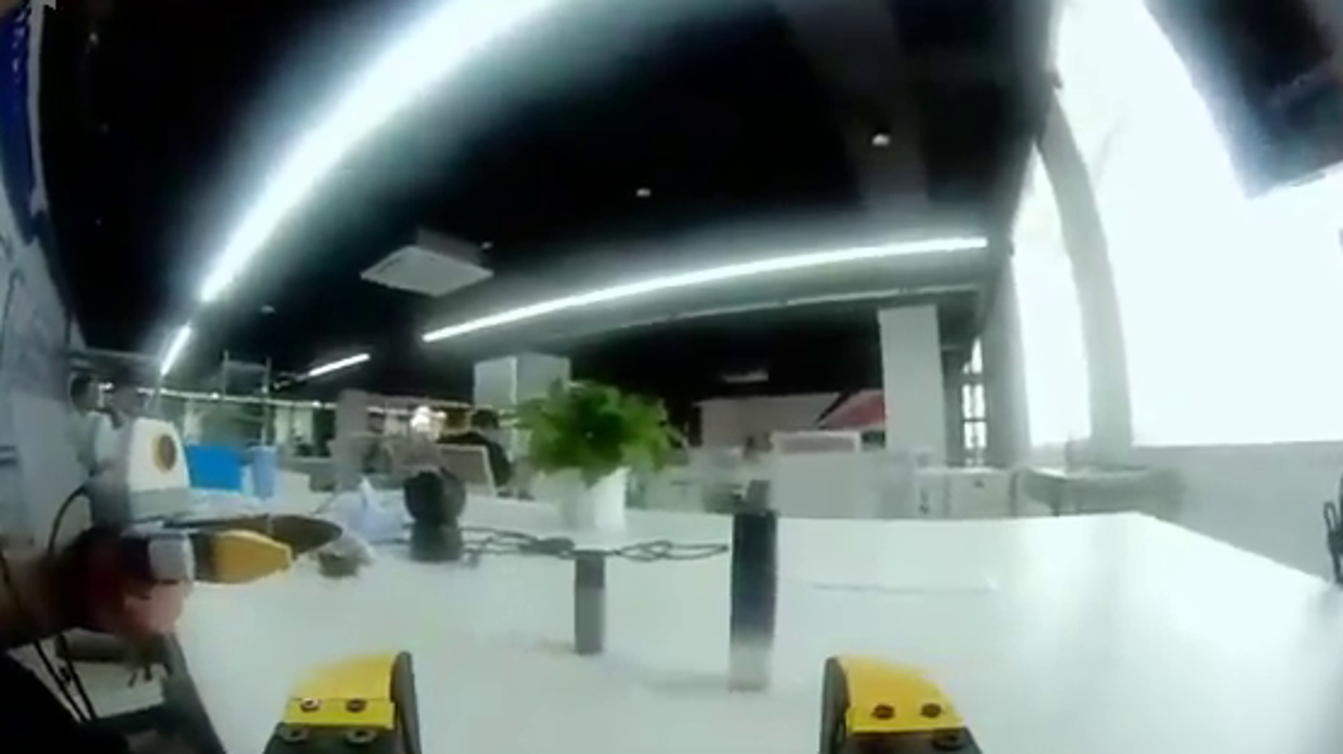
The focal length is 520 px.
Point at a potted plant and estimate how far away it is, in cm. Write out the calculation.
Location: (595, 432)
Edges: (551, 479), (663, 407)
Apparent size = √((663 - 551)² + (479 - 407)²) = 133 px
Physical size ≈ 27.8 cm
Depth = focal length · physical size / apparent size = 520 · 27.8 / 133 = 108.7 cm
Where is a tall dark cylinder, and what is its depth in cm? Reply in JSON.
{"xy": [755, 529], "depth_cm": 31.5}
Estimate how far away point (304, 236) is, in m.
3.257
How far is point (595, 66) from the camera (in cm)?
206.5
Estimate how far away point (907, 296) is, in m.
4.559
